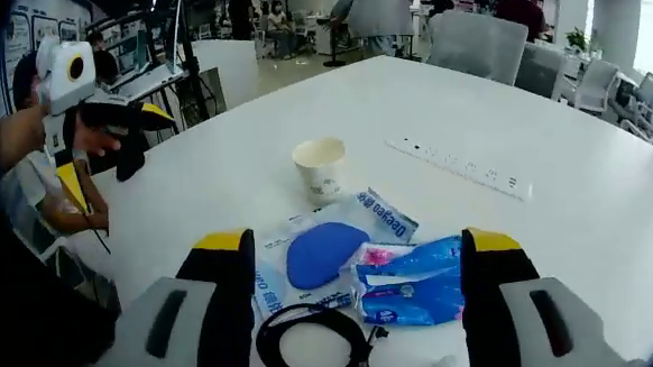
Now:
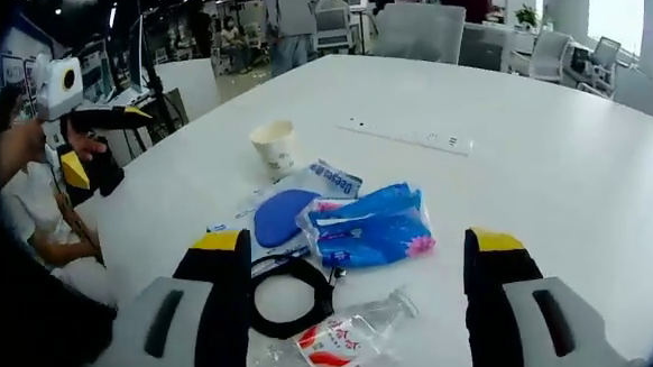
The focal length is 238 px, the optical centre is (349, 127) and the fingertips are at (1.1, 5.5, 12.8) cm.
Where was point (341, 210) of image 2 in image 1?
[394, 265]
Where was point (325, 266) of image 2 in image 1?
[367, 323]
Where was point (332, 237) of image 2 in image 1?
[379, 294]
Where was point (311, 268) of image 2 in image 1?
[348, 321]
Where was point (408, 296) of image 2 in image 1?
out of view
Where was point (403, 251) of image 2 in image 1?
[453, 315]
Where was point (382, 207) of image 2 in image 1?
[440, 267]
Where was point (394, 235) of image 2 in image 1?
[446, 296]
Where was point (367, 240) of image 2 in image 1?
[417, 300]
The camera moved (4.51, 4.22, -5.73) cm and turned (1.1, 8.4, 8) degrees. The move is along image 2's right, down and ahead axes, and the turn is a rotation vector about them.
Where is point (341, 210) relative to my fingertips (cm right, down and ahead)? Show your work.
Match in image 1: (394, 265)
Lens distortion: too large to triangulate
Estimated depth ≈ 26.5 cm
Right of the camera ≈ -0.9 cm
Down from the camera ≈ 9.7 cm
Offset = (right, down, depth) - fingertips = (-0.9, 9.7, 26.5) - (1.1, 5.5, 12.8) = (-2.0, 4.2, 13.7) cm
Would closing now pinch that exact spot? no
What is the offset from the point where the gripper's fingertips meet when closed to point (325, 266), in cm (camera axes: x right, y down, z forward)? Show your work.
Match in image 1: (367, 323)
Lens distortion: too large to triangulate
Estimated depth ≈ 23.9 cm
Right of the camera ≈ -2.7 cm
Down from the camera ≈ 16.0 cm
Offset = (right, down, depth) - fingertips = (-2.7, 16.0, 23.9) - (1.1, 5.5, 12.8) = (-3.8, 10.5, 11.1) cm
Would closing now pinch that exact spot? no
